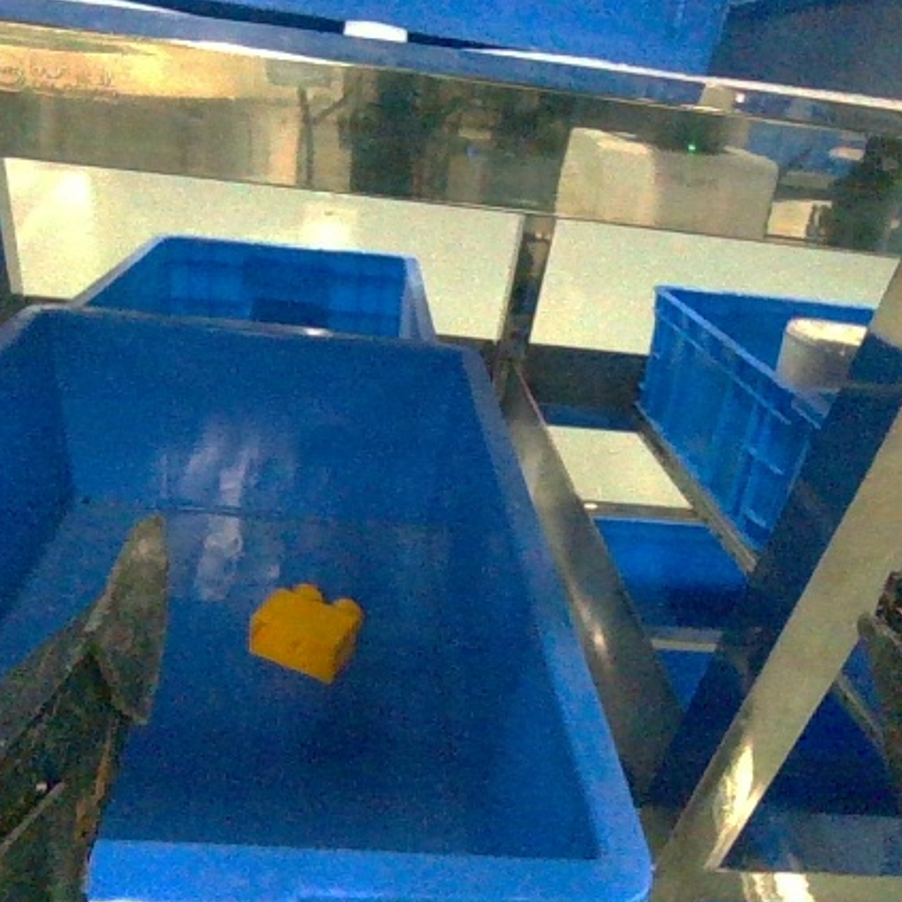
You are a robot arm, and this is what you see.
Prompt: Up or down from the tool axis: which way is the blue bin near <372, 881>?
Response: down

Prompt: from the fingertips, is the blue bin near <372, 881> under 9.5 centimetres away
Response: no

